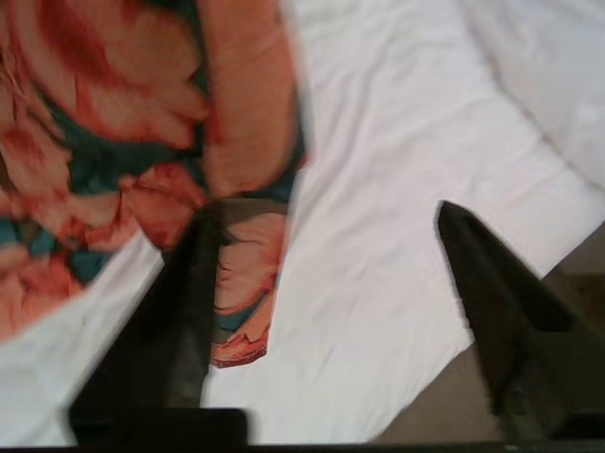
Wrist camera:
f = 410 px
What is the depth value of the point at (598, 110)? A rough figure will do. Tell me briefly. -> Maybe 0.68 m.
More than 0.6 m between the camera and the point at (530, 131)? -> yes
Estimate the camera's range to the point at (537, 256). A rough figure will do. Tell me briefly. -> 0.70 m, roughly.
